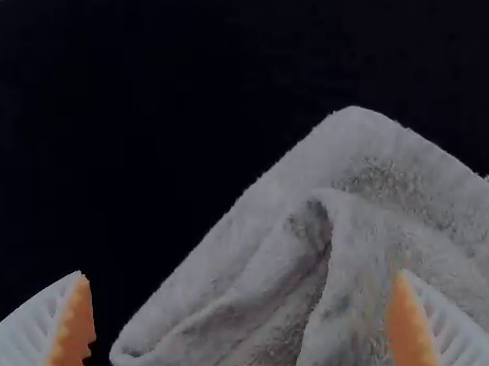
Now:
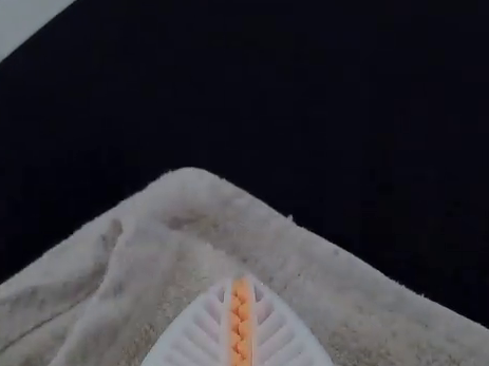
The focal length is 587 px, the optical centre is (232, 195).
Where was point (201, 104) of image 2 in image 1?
[307, 14]
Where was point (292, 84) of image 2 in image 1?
out of view
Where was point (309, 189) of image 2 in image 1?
[455, 125]
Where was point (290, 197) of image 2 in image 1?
[436, 133]
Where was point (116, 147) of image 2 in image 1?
[212, 61]
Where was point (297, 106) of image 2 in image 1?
[421, 23]
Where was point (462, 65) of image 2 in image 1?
out of view
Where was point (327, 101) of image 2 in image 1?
[454, 21]
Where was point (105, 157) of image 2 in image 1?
[200, 74]
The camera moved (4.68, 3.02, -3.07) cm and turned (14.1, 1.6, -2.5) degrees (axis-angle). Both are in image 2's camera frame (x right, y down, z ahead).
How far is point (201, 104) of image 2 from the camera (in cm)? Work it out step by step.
Same point in image 1: (307, 14)
Lens distortion: too large to triangulate
Depth by eye: about 30.6 cm
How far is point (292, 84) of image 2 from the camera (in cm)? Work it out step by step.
Same point in image 1: out of view, so can't triangulate
Depth by eye: about 29.0 cm
